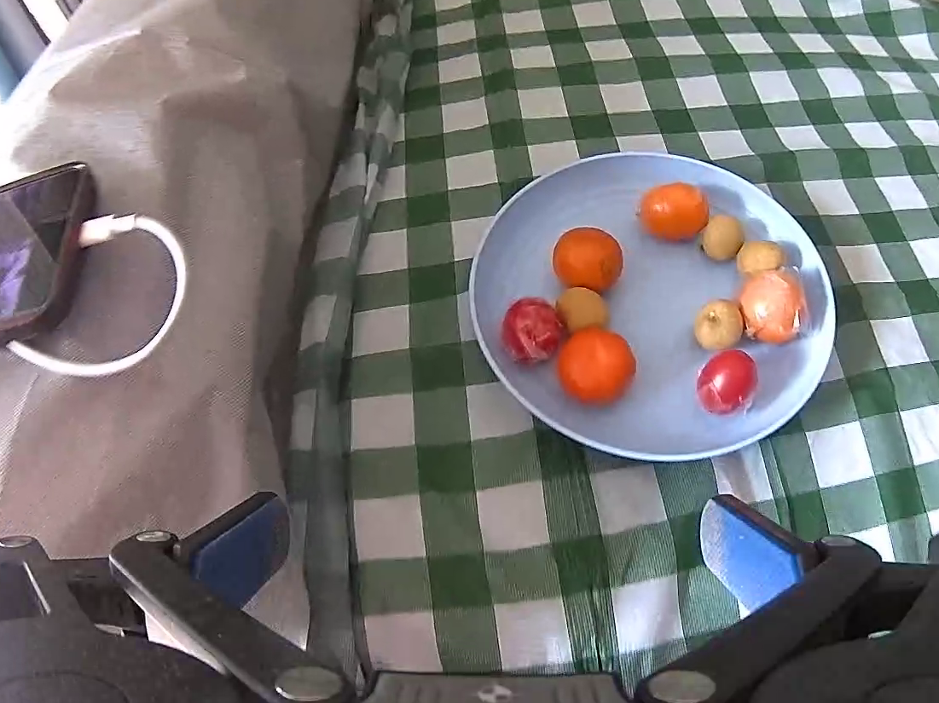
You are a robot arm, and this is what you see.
The camera sees the light blue plate at a depth of 344 mm.
To grasp the small orange fruit seen at (586,256), the gripper must open about 38 mm.
Width-wise, the red fruit seen at (534,329) comes in at 31 mm.
